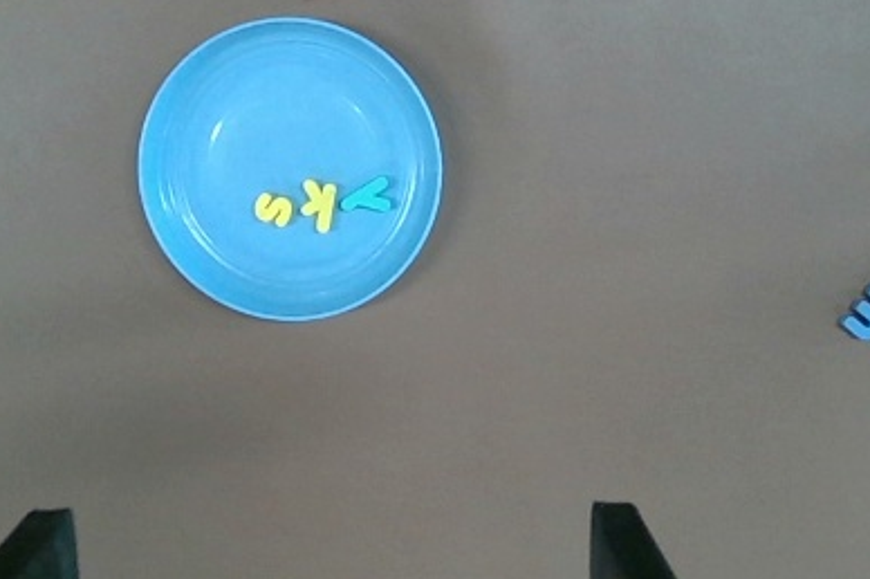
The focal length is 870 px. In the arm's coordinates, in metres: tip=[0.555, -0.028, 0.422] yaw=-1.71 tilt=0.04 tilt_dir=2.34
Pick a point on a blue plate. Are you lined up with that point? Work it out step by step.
Blue plate: at (274, 117)
Where the gripper would land: (394, 210)
Error right in the image ~ -0.079 m
Error up in the image ~ 0.064 m
Image right, in the arm's axes = (cos(yaw), sin(yaw)) = (cos(-1.71), sin(-1.71)) = (-0.139, -0.990)
Image up, in the arm's axes = (-sin(yaw), cos(yaw)) = (0.990, -0.139)
Move = error right * image right + error up * image up = -0.079 * (-0.139, -0.990) + 0.064 * (0.990, -0.139) = (0.074, 0.069) m
Goal = tip + move = (0.555, -0.028) + (0.074, 0.069) = (0.629, 0.041) m
Length of the move = sqrt(0.074**2 + 0.069**2) = 0.101 m
Lined up (within 0.02 m)? 0.101 >= 0.02, so no
